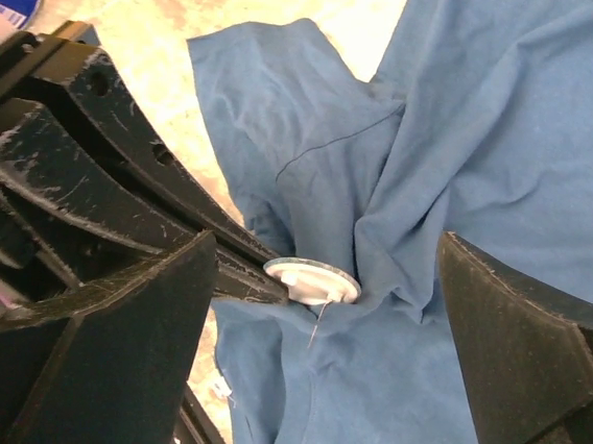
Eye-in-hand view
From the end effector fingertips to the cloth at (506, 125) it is 0.179 meters.
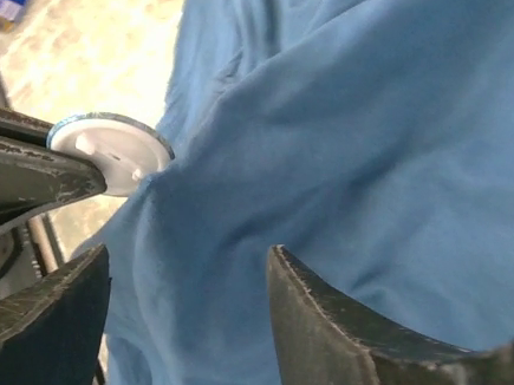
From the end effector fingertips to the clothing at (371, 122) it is 0.116 meters.
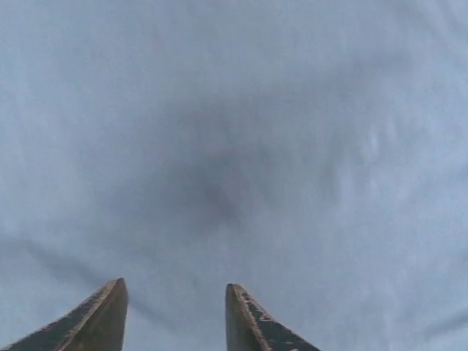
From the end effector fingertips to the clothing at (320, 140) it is 0.137 meters.
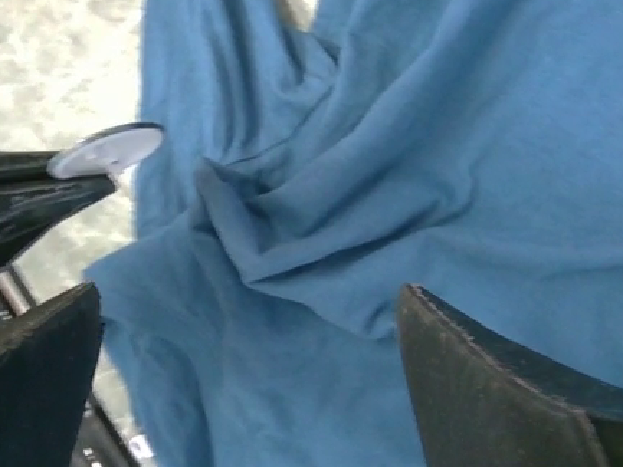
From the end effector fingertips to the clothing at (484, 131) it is 0.152 meters.
